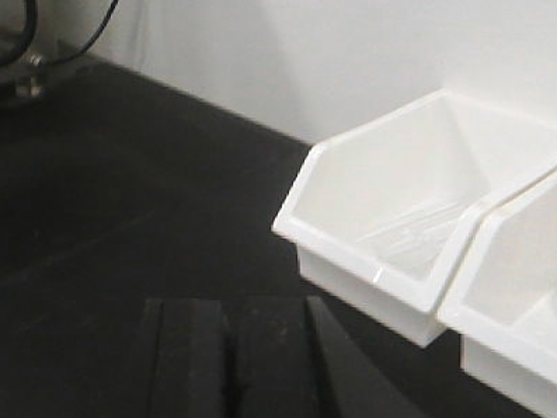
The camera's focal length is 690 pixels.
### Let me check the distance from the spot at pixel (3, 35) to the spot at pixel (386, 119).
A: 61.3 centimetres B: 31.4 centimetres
A

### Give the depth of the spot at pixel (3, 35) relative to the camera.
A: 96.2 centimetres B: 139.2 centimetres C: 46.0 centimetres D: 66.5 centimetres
A

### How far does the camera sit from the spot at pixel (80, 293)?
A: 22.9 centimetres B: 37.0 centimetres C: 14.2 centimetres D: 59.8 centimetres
D

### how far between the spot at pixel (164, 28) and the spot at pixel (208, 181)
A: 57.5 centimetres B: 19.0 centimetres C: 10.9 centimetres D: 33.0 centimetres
D

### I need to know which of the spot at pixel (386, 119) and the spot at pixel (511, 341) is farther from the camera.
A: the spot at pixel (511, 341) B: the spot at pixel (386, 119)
B

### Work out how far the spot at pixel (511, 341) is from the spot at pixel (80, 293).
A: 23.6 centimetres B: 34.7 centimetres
B

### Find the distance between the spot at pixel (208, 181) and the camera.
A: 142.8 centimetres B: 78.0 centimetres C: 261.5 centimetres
B

